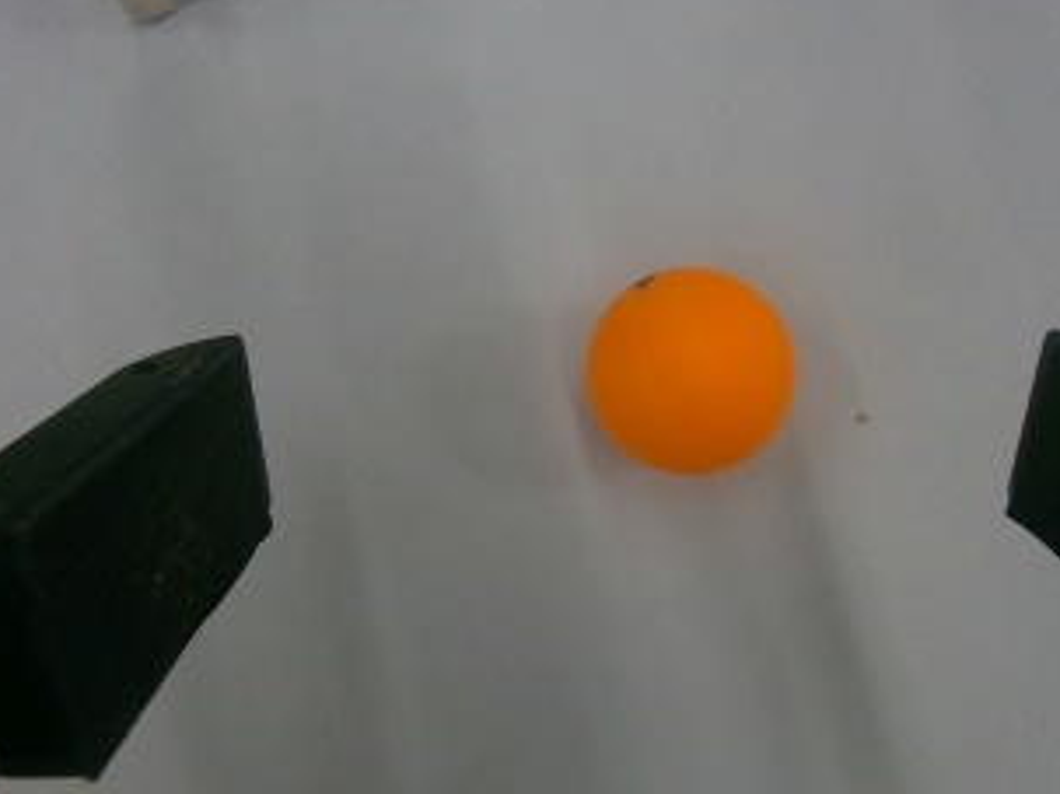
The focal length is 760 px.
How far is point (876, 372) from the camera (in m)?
0.168
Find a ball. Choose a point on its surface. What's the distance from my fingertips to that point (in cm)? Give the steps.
Where the fingertips would meet: at (643, 418), depth: about 11.2 cm
Ball: at (690, 372), depth: about 13.5 cm
Ahead = object depth - fingertip depth = 13.5 - 11.2 = 2.3 cm
Right of the fingertips: about 1.0 cm
Down from the fingertips: about -0.7 cm
Distance = sqrt(ahead^2 + right^2 + down^2) = sqrt(2.3^2 + 1.0^2 + (-0.7)^2) = 2.6 cm
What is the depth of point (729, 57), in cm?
17.8
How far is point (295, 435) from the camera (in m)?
0.173
